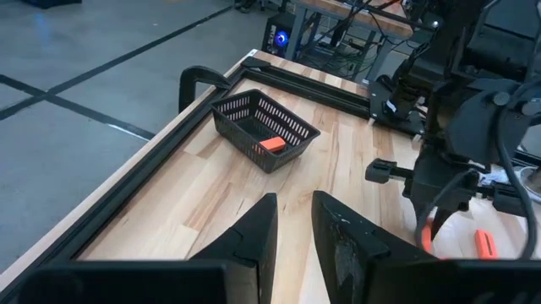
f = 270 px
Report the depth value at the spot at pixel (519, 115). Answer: I'd estimate 236 mm.
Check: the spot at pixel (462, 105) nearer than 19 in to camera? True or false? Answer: true
